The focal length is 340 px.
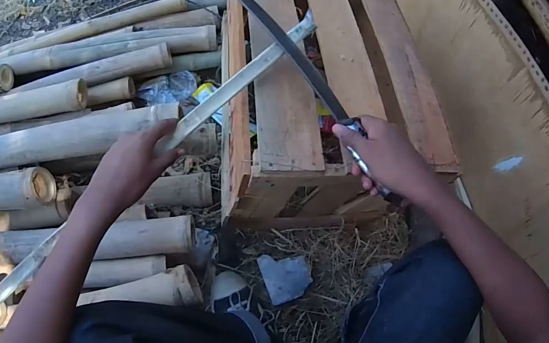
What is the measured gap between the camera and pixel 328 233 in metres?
0.755

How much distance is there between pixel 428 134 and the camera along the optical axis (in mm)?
517

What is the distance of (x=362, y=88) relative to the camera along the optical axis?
1.722ft

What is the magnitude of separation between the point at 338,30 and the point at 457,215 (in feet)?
1.271

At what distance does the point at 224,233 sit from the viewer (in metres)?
0.811

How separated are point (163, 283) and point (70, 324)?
0.712ft

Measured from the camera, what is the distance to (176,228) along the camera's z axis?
594mm

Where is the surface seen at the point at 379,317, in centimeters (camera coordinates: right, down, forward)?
(13.6, 18.1, 38.8)

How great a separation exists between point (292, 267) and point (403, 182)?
17.19 inches

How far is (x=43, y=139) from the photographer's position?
0.566 metres

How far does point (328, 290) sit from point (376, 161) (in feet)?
1.578

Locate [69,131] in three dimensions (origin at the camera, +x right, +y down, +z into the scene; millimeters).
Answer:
(-392, -75, 572)

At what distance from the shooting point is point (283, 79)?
49.1 centimetres

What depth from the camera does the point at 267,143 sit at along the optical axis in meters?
0.444

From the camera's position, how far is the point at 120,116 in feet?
1.890

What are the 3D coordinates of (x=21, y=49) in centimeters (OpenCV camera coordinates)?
(-83.7, -41.2, 86.9)
